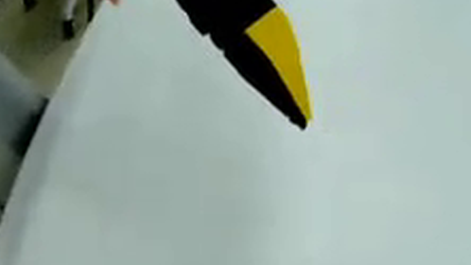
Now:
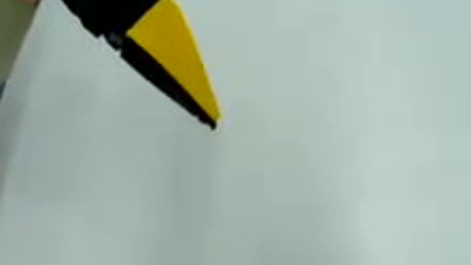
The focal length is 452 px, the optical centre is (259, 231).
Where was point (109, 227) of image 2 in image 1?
[150, 228]
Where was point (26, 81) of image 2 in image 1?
[69, 94]
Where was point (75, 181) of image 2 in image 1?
[118, 185]
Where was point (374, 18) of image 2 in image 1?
[379, 73]
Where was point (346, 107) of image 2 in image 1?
[357, 143]
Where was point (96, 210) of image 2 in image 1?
[138, 212]
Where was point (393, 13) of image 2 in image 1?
[394, 71]
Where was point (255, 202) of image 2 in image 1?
[282, 214]
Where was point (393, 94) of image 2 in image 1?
[394, 136]
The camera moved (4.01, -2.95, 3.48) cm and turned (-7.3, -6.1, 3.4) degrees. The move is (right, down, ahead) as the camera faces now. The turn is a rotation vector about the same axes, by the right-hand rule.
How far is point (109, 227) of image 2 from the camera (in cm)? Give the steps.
Match in image 1: (150, 228)
Lens distortion: too large to triangulate
Estimated depth ≈ 21.9 cm
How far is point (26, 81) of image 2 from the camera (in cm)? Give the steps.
Match in image 1: (69, 94)
Lens distortion: too large to triangulate
Estimated depth ≈ 25.1 cm
